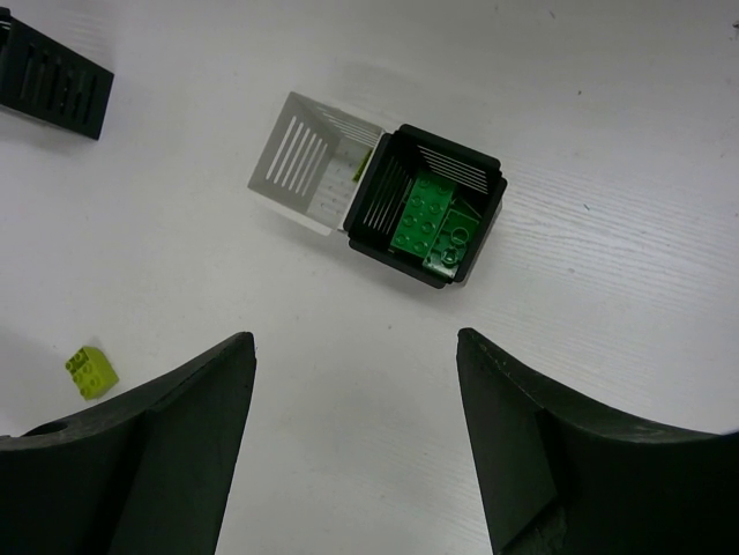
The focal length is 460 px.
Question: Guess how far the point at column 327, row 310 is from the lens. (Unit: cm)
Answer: 41.3 cm

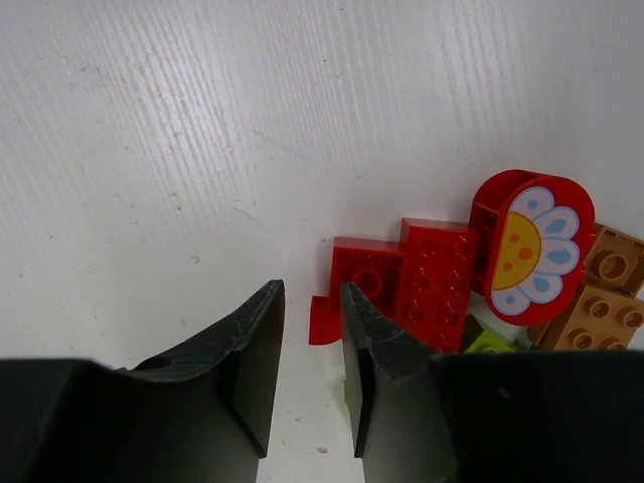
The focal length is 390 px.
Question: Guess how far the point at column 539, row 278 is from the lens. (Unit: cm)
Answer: 15.9 cm

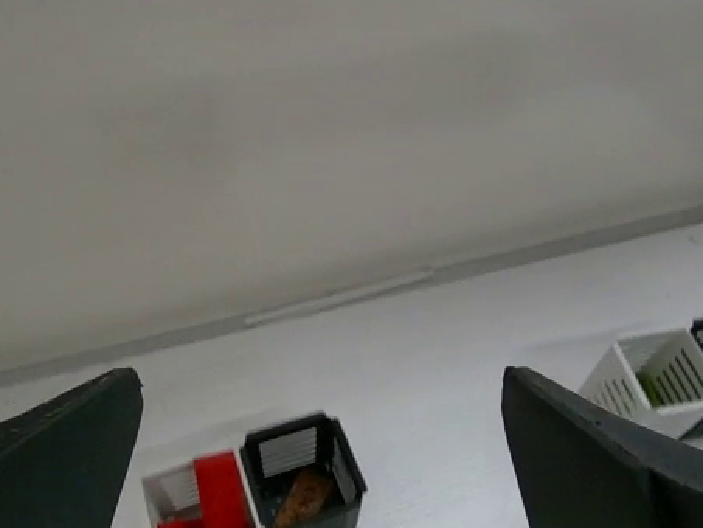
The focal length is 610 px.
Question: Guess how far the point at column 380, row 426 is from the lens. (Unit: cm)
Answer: 60.9 cm

